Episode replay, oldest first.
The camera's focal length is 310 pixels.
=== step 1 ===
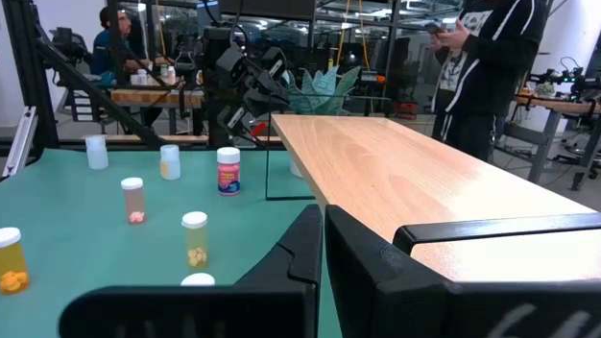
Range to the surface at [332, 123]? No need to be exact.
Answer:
It's roughly 45 centimetres from the lens.
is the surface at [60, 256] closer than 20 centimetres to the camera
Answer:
no
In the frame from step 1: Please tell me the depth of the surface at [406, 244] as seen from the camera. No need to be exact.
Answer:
Its depth is about 11 centimetres.
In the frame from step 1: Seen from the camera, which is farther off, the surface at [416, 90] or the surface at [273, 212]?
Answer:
The surface at [416, 90] is further.
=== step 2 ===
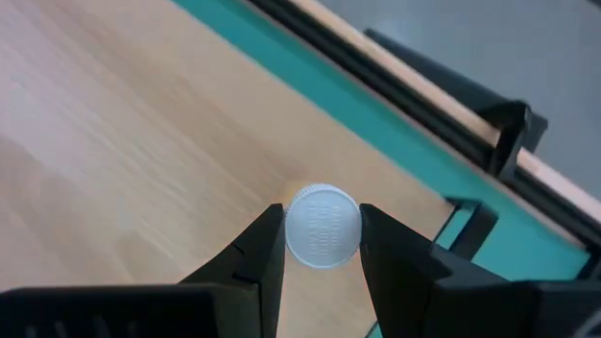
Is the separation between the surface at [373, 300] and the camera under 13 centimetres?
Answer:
yes
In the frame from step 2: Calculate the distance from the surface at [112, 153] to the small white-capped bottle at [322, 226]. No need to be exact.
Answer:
Around 14 centimetres, point to point.
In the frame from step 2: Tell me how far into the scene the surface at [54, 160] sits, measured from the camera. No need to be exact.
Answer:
The depth is 17 centimetres.
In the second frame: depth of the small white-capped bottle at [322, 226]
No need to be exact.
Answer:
Somewhere near 10 centimetres.
